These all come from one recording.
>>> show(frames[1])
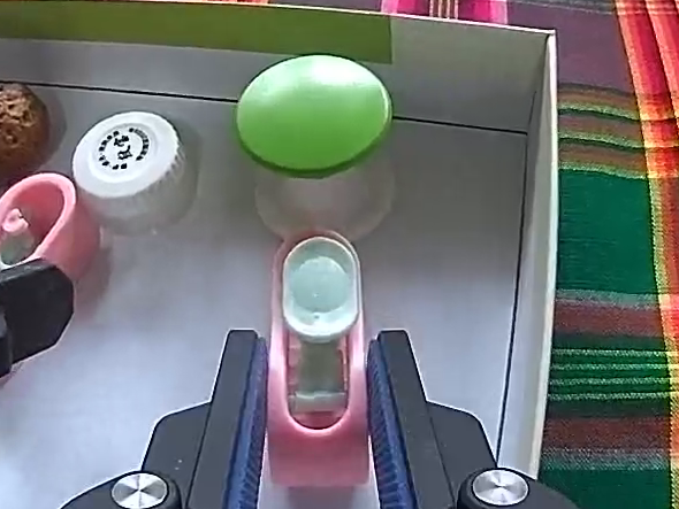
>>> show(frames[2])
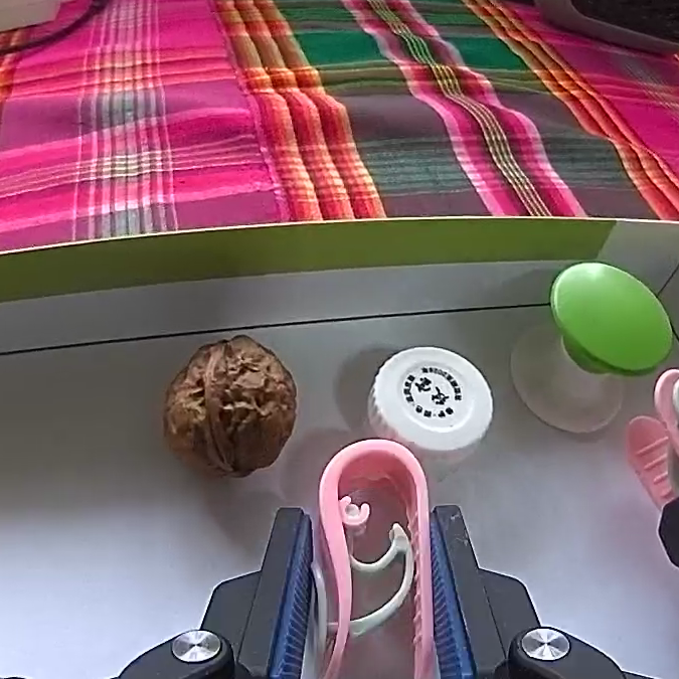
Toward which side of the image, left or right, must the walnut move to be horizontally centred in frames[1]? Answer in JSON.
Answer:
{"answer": "right"}
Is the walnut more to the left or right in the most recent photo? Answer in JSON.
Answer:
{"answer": "left"}
